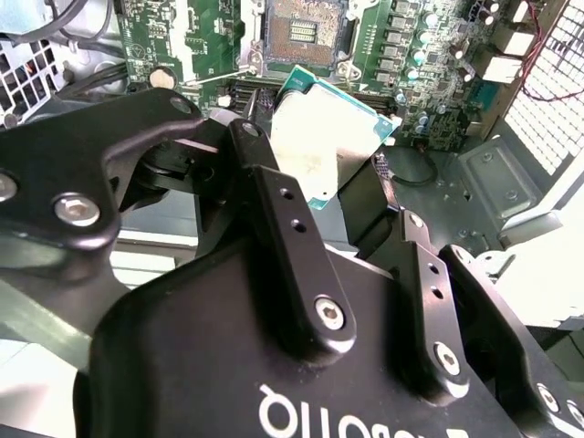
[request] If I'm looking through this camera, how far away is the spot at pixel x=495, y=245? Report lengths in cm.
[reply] Looks like 23.0 cm.
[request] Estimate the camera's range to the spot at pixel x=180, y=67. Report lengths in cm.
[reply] 29.9 cm from the camera.
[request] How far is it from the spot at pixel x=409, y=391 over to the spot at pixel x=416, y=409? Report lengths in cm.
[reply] That's roughly 0.4 cm.
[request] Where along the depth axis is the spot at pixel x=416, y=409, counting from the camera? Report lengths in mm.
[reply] Roughly 70 mm from the viewpoint.
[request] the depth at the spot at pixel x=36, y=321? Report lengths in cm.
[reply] I'd say 6.1 cm.
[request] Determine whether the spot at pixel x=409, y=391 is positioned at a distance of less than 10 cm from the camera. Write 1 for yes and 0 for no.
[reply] 1
